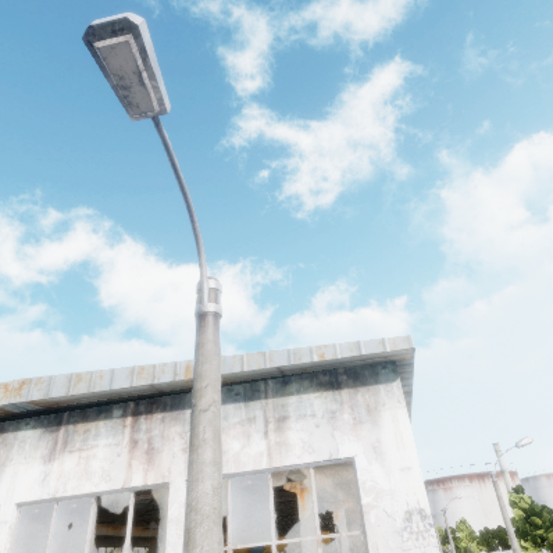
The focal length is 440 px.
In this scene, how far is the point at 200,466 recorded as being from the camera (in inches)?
155

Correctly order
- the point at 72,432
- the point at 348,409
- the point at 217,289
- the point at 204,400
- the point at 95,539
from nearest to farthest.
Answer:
the point at 204,400, the point at 217,289, the point at 348,409, the point at 72,432, the point at 95,539

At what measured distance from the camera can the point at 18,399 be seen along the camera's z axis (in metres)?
11.5

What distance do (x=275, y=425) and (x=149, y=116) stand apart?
7976 mm

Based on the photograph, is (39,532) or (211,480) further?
(39,532)

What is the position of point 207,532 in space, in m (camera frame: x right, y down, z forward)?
(-0.52, 1.99, 3.71)

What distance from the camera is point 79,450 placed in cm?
1119

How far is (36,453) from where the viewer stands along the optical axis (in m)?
11.4

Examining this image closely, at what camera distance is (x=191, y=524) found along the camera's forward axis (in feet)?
12.3

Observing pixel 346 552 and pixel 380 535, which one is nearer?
pixel 380 535

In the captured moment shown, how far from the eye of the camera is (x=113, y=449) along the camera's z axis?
11.0 metres

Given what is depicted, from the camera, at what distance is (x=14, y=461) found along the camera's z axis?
451 inches

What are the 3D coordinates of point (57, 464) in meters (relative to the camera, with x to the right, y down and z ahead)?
(-5.11, 4.36, 11.16)

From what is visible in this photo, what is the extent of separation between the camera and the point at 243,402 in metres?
10.8

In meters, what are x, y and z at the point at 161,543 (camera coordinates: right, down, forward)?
(-8.45, 19.82, 35.73)

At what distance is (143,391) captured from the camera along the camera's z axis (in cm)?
1132

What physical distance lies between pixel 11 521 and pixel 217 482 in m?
9.54

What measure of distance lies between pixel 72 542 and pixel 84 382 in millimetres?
15485

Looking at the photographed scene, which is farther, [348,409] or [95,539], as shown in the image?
[95,539]

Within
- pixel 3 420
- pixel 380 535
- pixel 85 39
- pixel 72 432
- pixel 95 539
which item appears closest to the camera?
pixel 85 39

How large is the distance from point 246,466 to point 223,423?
1102 millimetres

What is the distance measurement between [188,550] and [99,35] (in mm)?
4165

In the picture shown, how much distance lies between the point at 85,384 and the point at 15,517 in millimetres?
3164
